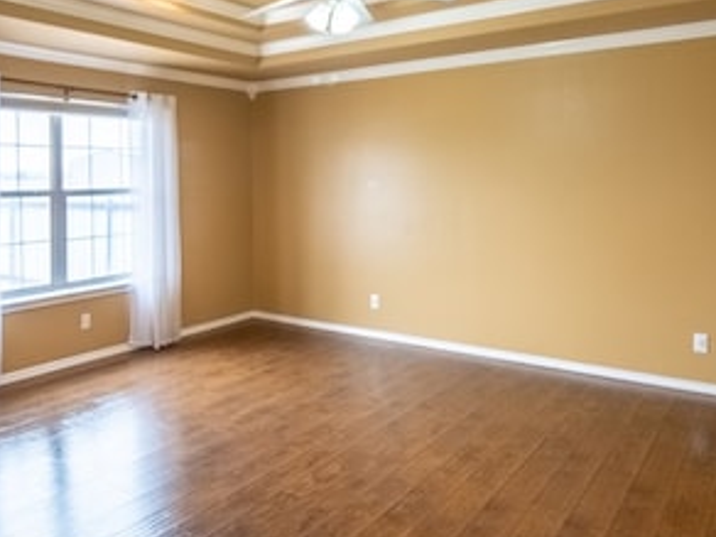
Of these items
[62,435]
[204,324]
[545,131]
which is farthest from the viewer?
[204,324]

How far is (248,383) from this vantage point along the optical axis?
4.67m

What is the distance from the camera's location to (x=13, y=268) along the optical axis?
4521 millimetres

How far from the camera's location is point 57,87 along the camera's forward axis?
4.52 meters

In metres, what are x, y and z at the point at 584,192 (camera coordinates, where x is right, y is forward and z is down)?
(1.60, 4.68, -0.58)

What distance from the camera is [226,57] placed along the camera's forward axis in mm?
5097

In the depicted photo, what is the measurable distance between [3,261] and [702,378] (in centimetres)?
482

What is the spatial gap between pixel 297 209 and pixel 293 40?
172 centimetres

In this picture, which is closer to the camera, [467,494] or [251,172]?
[467,494]

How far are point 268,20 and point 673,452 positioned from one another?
12.8ft

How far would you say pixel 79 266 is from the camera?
5.03 m

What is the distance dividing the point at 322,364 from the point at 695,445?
8.33 feet

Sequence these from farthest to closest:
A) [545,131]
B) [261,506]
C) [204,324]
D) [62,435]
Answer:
[204,324], [545,131], [62,435], [261,506]

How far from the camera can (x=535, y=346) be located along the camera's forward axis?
5.02 m

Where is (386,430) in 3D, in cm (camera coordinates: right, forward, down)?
(14, 387, 90)

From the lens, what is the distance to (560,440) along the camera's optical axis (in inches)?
148

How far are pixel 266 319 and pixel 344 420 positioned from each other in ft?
8.96

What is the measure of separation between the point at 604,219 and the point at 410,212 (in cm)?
156

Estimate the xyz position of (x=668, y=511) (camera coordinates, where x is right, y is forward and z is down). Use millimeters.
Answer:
(1319, 3039, 1017)

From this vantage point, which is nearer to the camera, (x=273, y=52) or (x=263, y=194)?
(x=273, y=52)

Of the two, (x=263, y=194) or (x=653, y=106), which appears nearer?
(x=653, y=106)

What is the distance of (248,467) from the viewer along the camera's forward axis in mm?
3358

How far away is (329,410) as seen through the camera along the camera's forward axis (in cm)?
416
